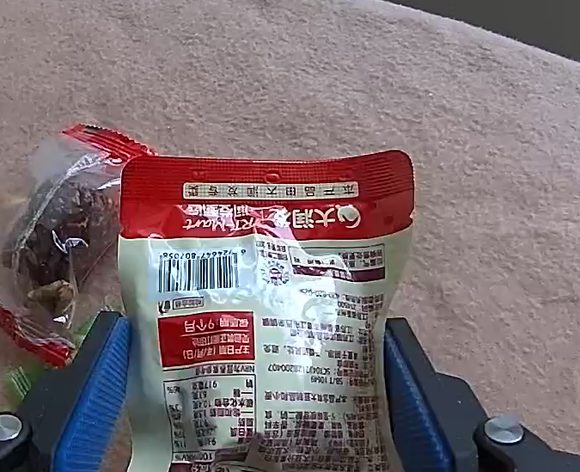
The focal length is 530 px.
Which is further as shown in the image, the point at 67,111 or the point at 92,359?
the point at 67,111

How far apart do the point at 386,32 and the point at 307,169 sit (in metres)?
0.124

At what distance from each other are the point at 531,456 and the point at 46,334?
14.2cm

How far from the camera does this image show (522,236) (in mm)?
182

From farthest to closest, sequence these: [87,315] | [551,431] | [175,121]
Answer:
[175,121] > [87,315] > [551,431]

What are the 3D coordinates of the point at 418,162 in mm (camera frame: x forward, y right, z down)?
(196, 49, -27)

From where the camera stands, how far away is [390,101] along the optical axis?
8.25 inches

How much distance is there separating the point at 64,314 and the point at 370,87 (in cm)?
14.8

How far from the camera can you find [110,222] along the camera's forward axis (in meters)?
0.170

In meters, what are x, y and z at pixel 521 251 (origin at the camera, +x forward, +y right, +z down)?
(0.179, 0.084, 0.007)

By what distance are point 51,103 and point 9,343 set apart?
0.360ft

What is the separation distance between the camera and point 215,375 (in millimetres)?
110

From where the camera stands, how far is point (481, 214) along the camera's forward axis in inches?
7.32

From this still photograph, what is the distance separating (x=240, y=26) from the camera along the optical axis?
0.757 feet

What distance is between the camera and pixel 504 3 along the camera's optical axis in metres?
0.636

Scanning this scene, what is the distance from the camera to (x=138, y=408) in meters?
0.112

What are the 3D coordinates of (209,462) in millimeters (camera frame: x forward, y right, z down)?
(106, -17, 49)

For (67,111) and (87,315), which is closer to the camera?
(87,315)

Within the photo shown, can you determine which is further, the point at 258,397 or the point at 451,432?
the point at 258,397

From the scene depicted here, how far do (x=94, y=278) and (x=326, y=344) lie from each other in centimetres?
9.6

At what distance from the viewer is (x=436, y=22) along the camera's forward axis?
23.0cm

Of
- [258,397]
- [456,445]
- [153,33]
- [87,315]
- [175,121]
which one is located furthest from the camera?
[153,33]

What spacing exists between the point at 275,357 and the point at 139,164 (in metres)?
0.062
